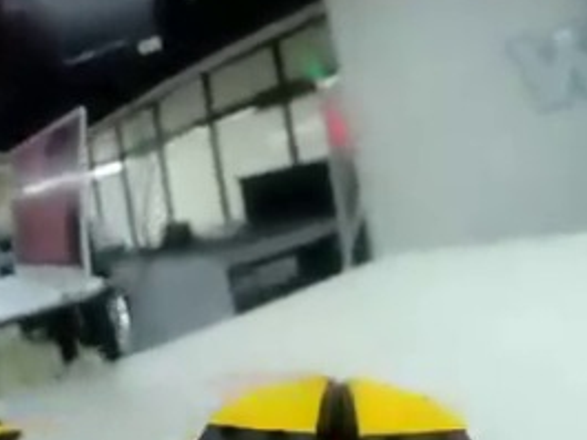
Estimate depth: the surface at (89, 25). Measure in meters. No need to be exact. around 0.58m
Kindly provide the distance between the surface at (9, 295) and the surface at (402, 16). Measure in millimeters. around 2709mm
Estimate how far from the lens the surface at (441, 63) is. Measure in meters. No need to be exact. around 2.64m
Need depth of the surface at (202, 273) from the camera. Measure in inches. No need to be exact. around 93in
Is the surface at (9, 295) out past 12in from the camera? yes
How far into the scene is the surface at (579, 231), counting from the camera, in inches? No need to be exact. around 91in
